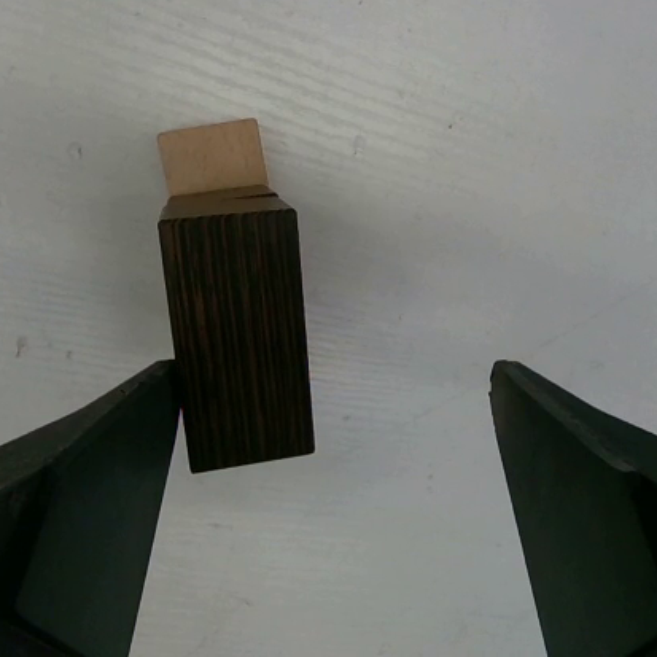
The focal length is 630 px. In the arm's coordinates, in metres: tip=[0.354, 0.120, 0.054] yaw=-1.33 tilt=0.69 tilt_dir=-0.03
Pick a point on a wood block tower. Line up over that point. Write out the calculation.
Wood block tower: pixel (242, 331)
Spot straight below the gripper: (299, 295)
Offset right in the picture ≈ -0.022 m
Offset up in the picture ≈ 0.010 m (measured parallel to the ground, though from here the point appears below the landing spot)
Picture right, in the arm's axes = (cos(yaw), sin(yaw)) = (cos(-1.33), sin(-1.33)) = (0.238, -0.971)
Picture up, in the arm's axes = (-sin(yaw), cos(yaw)) = (0.971, 0.238)
Move = offset right × picture right + offset up × picture up = -0.022 × (0.238, -0.971) + 0.010 × (0.971, 0.238) = (0.004, 0.024) m
New position = tip + move = (0.354, 0.120) + (0.004, 0.024) = (0.358, 0.144) m
Distance to move = √(0.004² + 0.024²) = 0.024 m
Lined up before moving (within 0.02 m)? 0.024 ≥ 0.02, so no
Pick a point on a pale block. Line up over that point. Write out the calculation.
Pale block: pixel (210, 156)
Spot straight below the gripper: (299, 295)
Offset right in the picture ≈ -0.028 m
Offset up in the picture ≈ 0.047 m
Picture right, in the arm's axes = (cos(yaw), sin(yaw)) = (cos(-1.33), sin(-1.33)) = (0.238, -0.971)
Picture up, in the arm's axes = (-sin(yaw), cos(yaw)) = (0.971, 0.238)
Move = offset right × picture right + offset up × picture up = -0.028 × (0.238, -0.971) + 0.047 × (0.971, 0.238) = (0.039, 0.038) m
New position = tip + move = (0.354, 0.120) + (0.039, 0.038) = (0.393, 0.158) m
Distance to move = √(0.039² + 0.038²) = 0.054 m
Lined up before moving (within 0.02 m)? 0.054 ≥ 0.02, so no
